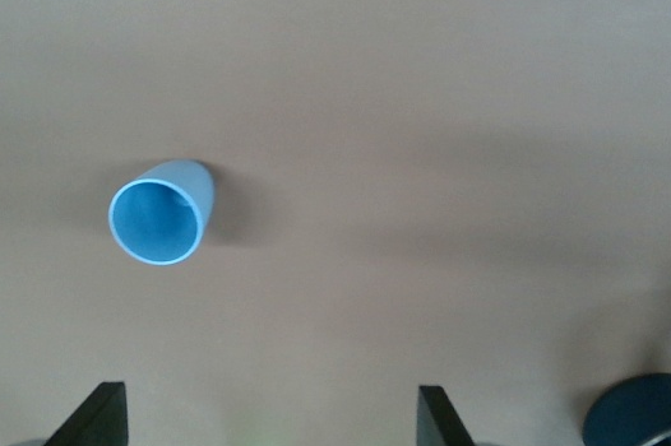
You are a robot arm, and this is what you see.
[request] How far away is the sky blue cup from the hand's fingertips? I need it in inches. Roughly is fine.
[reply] 14
